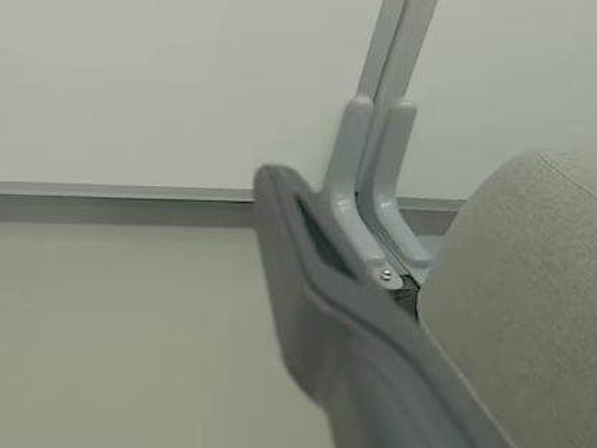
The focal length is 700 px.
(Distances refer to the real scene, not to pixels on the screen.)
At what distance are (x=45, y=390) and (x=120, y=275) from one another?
223 millimetres

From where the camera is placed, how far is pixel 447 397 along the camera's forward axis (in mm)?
76

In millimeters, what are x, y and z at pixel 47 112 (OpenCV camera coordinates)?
(-312, -141, 855)

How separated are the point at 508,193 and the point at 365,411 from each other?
0.674 metres

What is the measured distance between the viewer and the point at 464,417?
0.246 ft

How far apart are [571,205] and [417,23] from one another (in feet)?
1.302

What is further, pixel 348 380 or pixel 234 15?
pixel 234 15

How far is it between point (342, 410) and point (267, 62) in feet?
2.903

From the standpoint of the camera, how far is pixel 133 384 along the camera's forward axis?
0.773 m

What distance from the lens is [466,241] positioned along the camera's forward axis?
0.755m

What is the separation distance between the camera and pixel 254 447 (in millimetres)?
758

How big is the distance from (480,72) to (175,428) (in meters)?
0.642

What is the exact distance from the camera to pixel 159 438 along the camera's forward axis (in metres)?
0.728

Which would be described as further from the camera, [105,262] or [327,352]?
[105,262]

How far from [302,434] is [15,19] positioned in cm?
56.7

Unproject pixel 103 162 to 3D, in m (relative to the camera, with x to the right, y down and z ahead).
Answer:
(-0.255, -0.081, 0.924)

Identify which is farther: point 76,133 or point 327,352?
point 76,133

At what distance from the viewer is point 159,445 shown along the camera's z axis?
71.9 centimetres

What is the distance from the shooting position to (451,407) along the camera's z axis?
2.97 inches

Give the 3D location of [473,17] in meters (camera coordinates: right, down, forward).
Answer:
(0.225, -0.275, 1.003)

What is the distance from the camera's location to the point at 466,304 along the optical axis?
74.6cm
